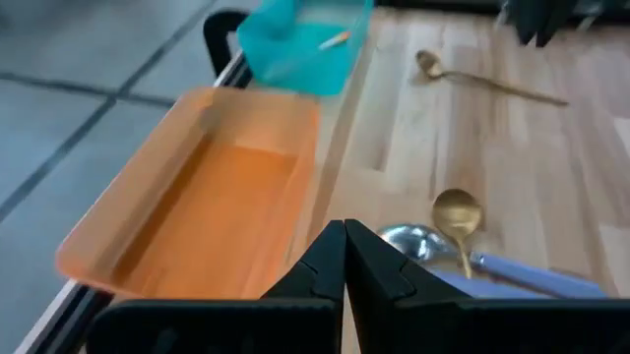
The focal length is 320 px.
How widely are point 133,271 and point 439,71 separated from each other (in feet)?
1.278

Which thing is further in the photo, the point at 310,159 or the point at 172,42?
the point at 172,42

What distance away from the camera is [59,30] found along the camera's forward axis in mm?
2332

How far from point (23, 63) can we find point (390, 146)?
278.3 centimetres

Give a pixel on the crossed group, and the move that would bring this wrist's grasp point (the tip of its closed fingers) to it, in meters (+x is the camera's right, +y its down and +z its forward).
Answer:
[458,236], offset (0.105, 0.027, 0.150)

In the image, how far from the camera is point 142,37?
2212 mm

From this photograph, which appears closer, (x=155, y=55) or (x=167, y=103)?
(x=167, y=103)

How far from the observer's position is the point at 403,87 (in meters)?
0.382

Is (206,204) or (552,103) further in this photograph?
(552,103)

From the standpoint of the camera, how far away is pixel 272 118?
0.304 m

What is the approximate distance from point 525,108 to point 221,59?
396 millimetres

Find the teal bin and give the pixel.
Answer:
[300, 44]

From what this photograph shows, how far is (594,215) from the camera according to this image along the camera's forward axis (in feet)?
0.875

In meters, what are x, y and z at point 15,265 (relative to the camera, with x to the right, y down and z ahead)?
(-1.143, 0.322, 1.197)

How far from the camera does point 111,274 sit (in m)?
0.231

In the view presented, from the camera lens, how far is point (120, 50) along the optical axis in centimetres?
212.6

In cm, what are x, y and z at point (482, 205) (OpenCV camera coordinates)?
(14.6, 2.2, 27.9)

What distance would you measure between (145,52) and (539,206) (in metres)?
2.416

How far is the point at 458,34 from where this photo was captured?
447mm
